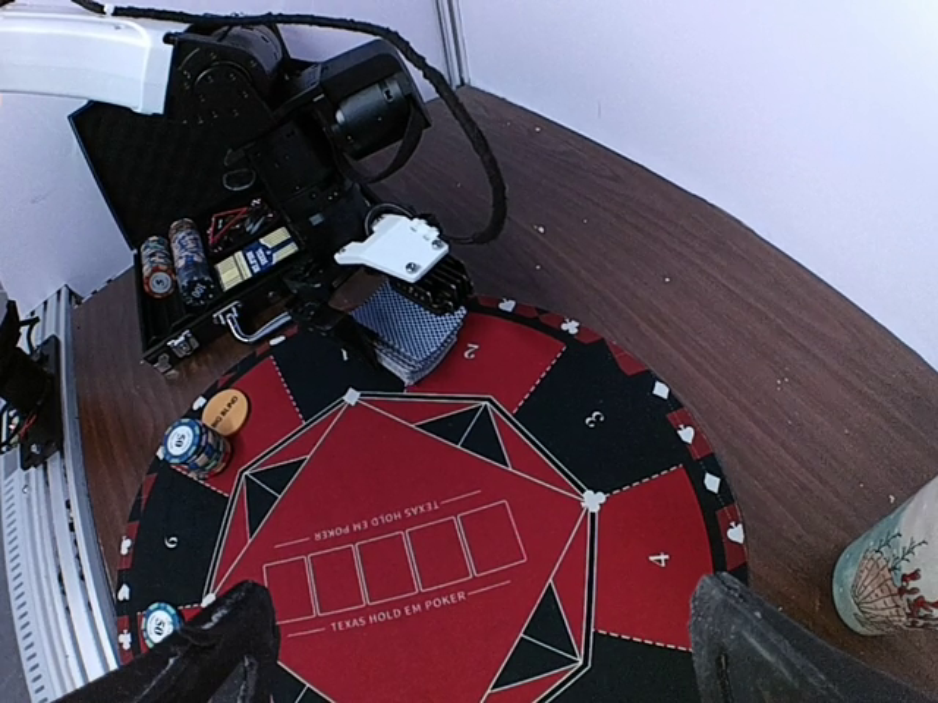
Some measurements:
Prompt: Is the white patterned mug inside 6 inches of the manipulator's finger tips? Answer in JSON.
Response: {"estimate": false}

